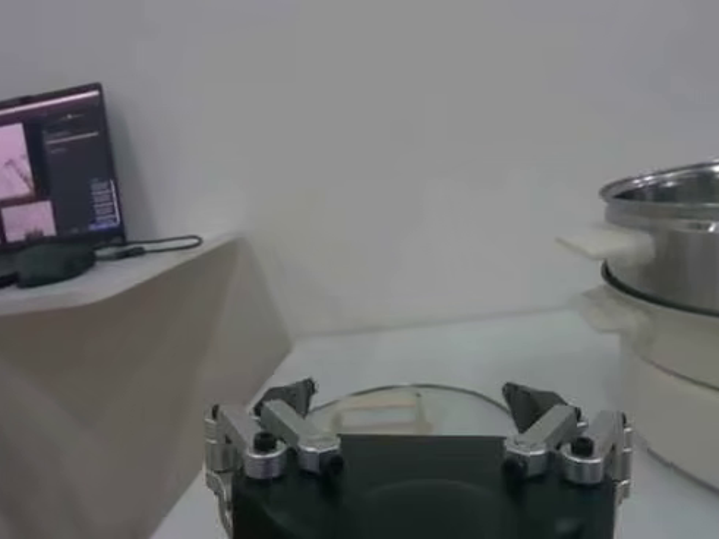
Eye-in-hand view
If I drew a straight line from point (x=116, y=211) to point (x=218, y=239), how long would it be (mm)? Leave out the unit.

218

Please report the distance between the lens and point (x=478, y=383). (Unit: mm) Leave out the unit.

580

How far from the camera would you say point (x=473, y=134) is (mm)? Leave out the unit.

715

